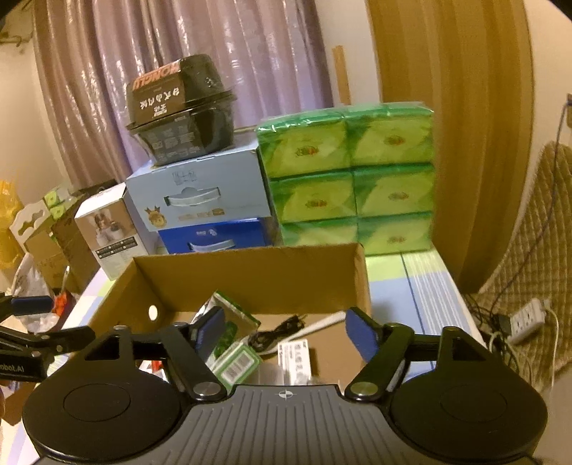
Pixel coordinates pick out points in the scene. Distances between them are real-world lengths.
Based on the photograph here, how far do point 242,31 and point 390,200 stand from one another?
4.039ft

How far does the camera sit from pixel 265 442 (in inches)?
1.61

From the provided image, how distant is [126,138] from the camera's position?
1302mm

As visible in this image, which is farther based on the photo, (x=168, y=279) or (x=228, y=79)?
(x=228, y=79)

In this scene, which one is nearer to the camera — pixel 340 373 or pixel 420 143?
pixel 340 373

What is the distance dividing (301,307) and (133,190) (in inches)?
15.07

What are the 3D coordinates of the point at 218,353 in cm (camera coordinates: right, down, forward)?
(-8.4, 13.3, 30.7)

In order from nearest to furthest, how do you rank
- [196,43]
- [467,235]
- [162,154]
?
[162,154], [467,235], [196,43]

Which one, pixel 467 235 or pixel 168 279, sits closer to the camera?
pixel 168 279

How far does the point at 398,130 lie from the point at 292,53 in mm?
1064

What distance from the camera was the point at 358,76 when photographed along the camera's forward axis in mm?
616

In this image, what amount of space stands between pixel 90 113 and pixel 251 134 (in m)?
1.498

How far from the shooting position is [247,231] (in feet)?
1.589

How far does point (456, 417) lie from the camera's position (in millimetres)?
40

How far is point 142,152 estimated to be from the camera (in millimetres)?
1375

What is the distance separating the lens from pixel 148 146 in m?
0.412

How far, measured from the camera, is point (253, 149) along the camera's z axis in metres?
0.393

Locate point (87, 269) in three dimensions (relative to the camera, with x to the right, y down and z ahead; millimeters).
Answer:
(-989, 111, 1064)

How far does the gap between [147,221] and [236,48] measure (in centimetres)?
110.1

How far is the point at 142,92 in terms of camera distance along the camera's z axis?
1.125 feet

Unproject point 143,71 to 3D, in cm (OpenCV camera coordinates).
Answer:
(-76.7, -94.9, 106.4)

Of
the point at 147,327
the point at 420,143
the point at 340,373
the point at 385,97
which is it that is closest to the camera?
the point at 340,373

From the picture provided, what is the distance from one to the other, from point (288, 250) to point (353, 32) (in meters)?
0.631
